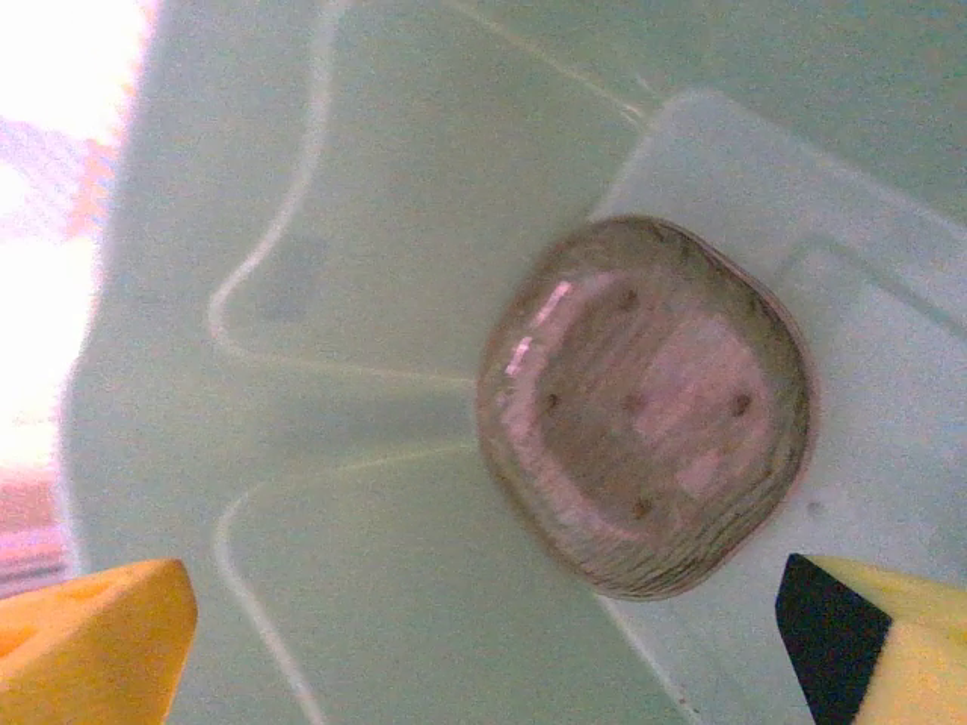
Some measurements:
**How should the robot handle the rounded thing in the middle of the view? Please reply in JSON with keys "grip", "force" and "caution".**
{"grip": "close the two fingers on opposite sides of it", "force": "gentle at first, then just firm enough to hold", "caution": "its surface looks shiny and may be slippery, so check the hold before lifting"}

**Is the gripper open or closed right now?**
Open

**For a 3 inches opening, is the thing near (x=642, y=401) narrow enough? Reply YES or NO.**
NO

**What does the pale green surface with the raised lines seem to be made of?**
Probably plastic

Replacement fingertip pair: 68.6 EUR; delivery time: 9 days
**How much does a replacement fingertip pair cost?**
68.6 EUR

